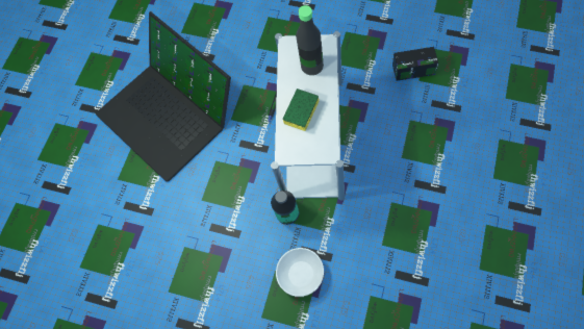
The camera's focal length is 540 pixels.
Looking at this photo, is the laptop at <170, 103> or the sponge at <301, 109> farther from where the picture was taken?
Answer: laptop
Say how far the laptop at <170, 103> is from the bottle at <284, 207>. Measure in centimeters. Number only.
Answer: 55
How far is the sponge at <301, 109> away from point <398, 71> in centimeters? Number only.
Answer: 43
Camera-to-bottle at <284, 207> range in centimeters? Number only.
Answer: 143
